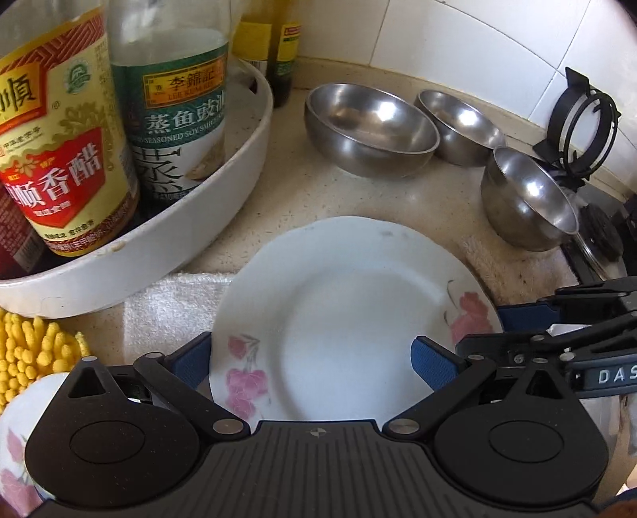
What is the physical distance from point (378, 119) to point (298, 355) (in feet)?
0.71

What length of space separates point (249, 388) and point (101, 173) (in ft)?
0.38

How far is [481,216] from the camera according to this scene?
25.4 centimetres

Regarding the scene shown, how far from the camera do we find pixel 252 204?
0.21m

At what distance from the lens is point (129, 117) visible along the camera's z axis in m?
0.10

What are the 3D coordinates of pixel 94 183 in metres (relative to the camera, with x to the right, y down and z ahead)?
(-0.089, -0.035, 0.091)

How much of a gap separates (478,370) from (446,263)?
11.3 cm

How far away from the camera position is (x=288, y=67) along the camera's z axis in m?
0.25

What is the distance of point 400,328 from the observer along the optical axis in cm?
16.9

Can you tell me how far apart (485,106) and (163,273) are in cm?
47.8

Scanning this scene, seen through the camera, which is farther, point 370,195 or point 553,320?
point 370,195

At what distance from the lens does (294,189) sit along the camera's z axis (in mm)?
222

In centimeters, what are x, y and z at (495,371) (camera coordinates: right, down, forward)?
(6.1, 3.5, 8.4)

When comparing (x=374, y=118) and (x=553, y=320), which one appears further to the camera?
(x=374, y=118)

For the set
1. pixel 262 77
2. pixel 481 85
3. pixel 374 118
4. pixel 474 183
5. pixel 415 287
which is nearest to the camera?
pixel 415 287

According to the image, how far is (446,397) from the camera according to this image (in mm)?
71

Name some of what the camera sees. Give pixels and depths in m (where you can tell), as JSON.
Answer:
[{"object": "yellow mat", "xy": [32, 355]}, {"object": "white tray", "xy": [191, 223], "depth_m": 0.140}]

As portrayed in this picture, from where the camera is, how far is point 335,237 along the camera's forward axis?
0.18 meters
